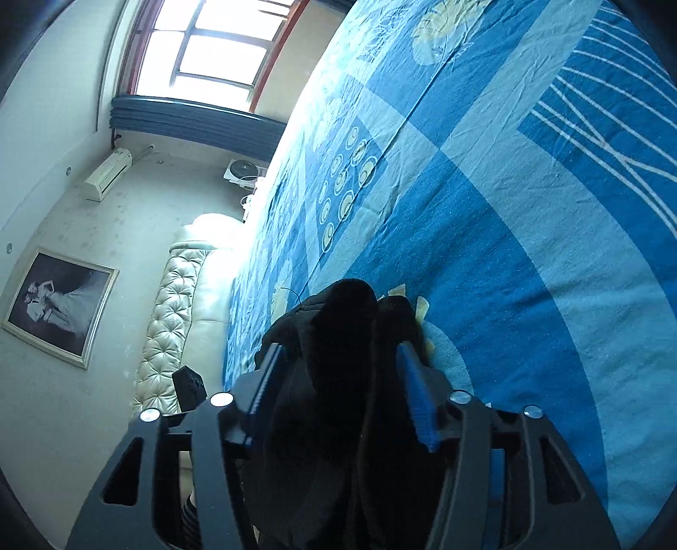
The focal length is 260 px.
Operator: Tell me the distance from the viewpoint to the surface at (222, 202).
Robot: Depth: 2422 mm.
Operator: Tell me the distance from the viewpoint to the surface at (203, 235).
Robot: Depth: 1760 mm.
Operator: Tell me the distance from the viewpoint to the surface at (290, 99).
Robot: Depth: 2370 mm.
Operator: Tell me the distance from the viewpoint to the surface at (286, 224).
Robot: Depth: 569 mm.
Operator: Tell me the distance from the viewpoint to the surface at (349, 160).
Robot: Depth: 287 mm.
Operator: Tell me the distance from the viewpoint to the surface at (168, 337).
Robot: Depth: 1257 mm.
